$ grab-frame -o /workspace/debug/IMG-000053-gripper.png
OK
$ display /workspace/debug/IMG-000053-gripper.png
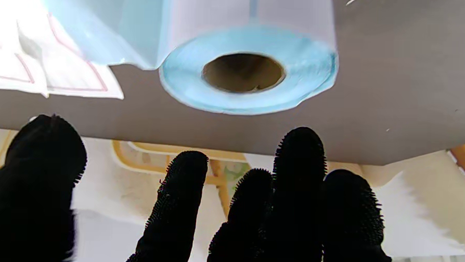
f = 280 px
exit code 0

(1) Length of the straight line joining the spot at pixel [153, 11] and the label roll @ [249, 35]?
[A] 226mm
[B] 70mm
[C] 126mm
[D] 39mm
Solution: B
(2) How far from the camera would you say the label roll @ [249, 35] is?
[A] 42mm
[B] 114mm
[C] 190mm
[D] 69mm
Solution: B
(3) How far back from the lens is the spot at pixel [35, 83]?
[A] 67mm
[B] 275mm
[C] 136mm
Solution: B
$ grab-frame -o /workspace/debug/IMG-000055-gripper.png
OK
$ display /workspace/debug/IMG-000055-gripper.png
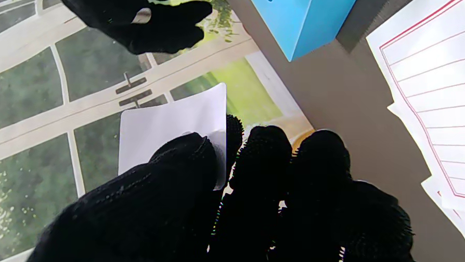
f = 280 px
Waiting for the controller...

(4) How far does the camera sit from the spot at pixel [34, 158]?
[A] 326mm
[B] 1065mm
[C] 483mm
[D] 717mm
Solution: C
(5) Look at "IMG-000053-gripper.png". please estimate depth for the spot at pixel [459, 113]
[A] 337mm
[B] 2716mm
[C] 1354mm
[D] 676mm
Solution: A
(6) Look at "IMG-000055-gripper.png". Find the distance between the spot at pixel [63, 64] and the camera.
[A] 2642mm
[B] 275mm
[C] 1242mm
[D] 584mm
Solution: D
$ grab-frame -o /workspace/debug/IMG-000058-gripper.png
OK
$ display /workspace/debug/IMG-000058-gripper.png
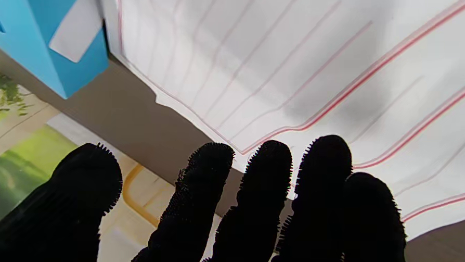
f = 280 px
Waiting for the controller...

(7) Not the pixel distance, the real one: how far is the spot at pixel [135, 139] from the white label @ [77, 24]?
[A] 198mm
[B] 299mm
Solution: A
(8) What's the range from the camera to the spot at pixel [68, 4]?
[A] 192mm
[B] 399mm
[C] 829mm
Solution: A
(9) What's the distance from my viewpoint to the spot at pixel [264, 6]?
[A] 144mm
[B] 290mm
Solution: A
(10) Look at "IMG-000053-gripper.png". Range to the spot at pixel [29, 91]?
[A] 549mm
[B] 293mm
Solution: B
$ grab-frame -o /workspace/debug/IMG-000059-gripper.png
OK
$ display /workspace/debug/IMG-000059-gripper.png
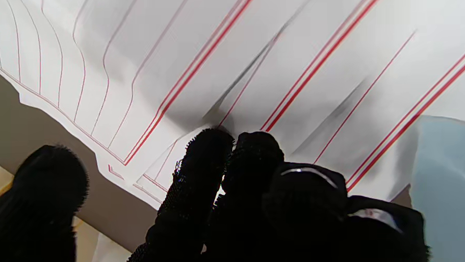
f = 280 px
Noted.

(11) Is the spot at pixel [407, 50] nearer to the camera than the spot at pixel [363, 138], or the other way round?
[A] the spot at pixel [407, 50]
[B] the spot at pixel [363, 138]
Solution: A
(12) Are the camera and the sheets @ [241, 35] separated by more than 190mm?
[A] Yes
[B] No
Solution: B
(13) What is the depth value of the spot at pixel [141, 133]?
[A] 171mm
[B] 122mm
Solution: A
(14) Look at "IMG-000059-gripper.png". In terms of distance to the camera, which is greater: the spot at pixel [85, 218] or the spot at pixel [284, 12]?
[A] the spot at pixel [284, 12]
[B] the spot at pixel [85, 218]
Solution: B
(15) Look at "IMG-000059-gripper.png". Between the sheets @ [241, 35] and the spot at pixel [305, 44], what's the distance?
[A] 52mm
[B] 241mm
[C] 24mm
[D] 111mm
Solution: C
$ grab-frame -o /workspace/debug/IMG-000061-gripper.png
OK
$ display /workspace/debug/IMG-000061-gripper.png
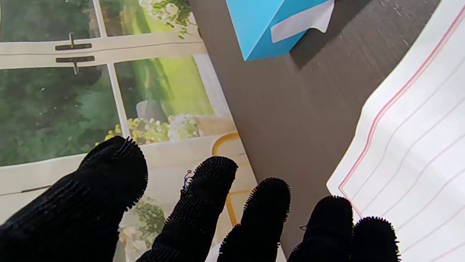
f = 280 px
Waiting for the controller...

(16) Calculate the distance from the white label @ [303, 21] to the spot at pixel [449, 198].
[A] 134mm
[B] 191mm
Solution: B
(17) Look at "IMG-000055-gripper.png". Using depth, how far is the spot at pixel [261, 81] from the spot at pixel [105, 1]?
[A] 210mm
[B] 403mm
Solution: B
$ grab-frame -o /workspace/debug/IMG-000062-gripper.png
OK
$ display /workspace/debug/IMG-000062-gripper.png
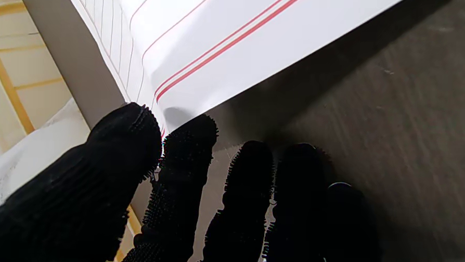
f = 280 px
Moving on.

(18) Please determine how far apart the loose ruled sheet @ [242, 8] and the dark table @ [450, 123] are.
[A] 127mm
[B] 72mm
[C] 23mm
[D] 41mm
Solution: B
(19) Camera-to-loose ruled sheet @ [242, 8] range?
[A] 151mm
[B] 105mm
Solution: B
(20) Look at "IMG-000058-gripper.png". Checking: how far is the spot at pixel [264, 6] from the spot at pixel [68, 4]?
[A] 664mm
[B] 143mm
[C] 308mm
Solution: B
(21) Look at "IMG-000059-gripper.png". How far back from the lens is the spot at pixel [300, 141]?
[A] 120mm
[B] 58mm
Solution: A
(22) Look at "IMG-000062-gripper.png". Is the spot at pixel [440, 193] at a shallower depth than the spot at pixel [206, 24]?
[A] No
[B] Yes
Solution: B
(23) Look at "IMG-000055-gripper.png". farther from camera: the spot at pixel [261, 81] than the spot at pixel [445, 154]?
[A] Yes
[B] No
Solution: A
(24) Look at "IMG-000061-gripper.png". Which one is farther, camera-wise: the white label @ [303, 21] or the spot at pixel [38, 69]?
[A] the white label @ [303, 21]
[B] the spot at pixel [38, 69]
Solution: B
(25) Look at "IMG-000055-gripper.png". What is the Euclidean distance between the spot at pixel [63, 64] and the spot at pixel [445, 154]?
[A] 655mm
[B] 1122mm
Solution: A
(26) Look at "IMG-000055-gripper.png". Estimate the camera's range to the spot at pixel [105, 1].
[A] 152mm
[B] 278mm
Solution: A
